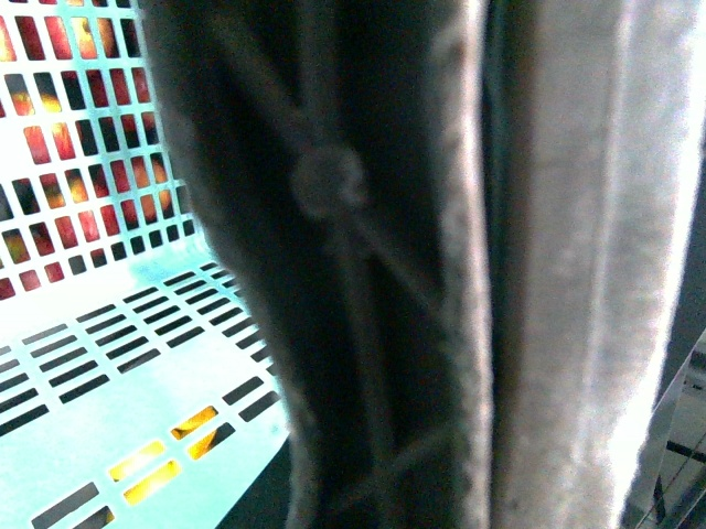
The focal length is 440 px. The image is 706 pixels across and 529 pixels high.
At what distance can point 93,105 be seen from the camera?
0.802ft

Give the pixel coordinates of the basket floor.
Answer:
[111,386]

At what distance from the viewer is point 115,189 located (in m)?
0.268

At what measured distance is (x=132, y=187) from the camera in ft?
0.904

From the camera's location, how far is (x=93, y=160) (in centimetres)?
25.3

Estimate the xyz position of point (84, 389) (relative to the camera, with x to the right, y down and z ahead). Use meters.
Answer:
(-0.132, 0.058, 0.214)

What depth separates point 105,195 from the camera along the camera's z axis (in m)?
0.265

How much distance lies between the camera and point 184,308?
269mm

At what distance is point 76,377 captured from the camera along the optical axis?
222 millimetres

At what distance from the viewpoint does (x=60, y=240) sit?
0.257m

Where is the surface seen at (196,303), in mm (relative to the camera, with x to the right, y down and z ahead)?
(-97, 20, 274)
